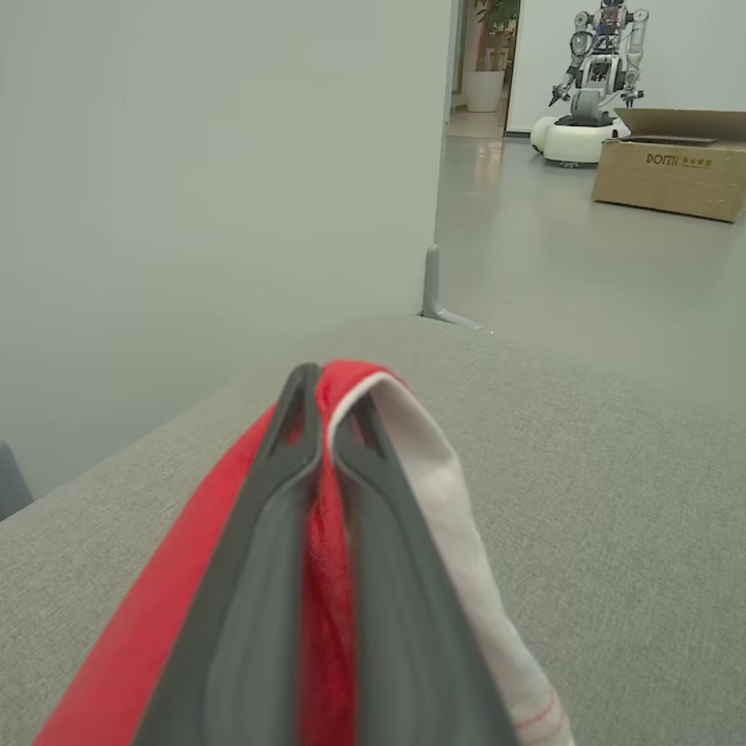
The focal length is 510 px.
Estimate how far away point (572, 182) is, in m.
2.742
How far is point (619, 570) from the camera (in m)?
0.285
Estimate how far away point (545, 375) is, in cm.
46.9
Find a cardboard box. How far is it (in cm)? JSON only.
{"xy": [685, 164], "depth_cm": 201.4}
